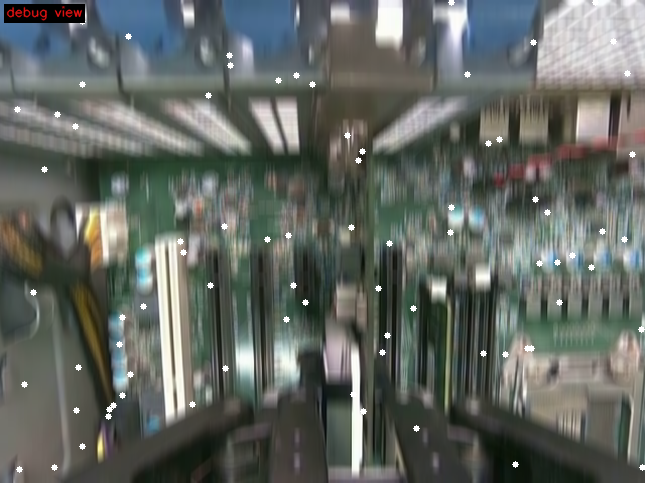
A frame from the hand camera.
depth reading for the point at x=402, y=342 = 195 mm
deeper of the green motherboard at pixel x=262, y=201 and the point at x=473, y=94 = the green motherboard at pixel x=262, y=201
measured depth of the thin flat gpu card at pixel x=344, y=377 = 126 mm
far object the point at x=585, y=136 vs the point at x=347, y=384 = the point at x=585, y=136
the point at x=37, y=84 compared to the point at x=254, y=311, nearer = the point at x=37, y=84
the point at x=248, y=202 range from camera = 185 mm
